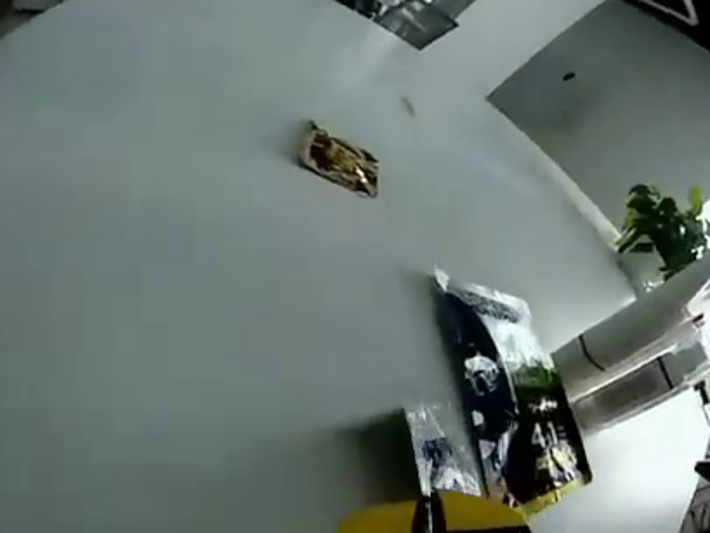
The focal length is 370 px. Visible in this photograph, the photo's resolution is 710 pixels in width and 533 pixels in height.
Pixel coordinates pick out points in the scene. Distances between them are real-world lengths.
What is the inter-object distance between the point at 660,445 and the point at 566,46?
377.9 cm

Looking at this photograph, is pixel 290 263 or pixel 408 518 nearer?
pixel 408 518

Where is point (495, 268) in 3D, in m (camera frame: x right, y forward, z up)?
(0.116, 0.290, 0.000)

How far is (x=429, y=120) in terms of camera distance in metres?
0.454

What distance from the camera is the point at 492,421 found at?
0.171 metres

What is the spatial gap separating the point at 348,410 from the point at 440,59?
2.914 meters

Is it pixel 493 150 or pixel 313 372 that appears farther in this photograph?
pixel 493 150

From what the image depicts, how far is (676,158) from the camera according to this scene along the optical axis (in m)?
1.806

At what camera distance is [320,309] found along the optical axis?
0.163m

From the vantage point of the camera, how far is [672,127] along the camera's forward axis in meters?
1.845

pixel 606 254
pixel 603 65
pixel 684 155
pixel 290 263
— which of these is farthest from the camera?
pixel 603 65

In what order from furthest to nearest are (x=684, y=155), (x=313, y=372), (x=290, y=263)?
(x=684, y=155) > (x=290, y=263) > (x=313, y=372)

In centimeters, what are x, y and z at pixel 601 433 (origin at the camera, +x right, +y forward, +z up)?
(21.0, 23.8, -14.0)

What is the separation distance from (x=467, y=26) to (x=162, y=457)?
2.953 m

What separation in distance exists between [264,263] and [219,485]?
0.314 feet

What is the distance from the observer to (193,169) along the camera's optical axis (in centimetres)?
17.3

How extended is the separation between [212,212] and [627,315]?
10.59 inches

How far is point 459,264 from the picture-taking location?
257 millimetres

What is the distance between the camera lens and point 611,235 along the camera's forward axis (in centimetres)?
115.4

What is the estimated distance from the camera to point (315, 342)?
0.151 meters

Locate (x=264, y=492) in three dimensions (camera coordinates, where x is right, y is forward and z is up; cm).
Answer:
(-3.3, 10.1, -7.1)

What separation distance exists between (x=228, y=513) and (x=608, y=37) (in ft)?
13.171
